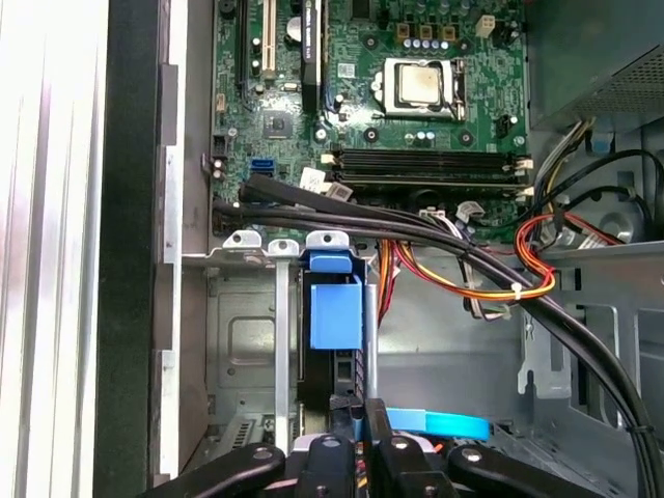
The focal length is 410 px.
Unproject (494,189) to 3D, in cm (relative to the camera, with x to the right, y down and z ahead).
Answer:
(11.6, -4.6, 29.2)

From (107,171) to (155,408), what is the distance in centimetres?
8.6

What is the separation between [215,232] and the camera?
11.49 inches

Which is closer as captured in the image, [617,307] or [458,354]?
[617,307]

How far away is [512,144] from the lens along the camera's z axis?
0.323 meters

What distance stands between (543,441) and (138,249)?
307 mm

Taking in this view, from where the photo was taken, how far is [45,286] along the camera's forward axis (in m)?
0.308

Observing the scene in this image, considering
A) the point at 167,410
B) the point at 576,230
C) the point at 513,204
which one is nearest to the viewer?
the point at 167,410

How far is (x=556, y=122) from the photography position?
1.052 ft

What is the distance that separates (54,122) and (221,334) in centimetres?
21.0

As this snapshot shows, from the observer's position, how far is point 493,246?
32.0 centimetres

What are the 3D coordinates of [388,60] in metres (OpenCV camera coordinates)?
(0.043, -0.149, 0.314)

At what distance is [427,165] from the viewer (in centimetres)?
30.9

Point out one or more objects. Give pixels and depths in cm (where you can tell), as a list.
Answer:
- grey metal drive cage (244, 343): 31.1 cm
- orange cables (496, 296)

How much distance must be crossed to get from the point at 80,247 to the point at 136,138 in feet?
0.685

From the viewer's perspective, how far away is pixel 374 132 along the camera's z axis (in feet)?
1.030

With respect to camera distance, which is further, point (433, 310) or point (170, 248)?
point (433, 310)

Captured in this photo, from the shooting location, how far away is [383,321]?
1.057 feet
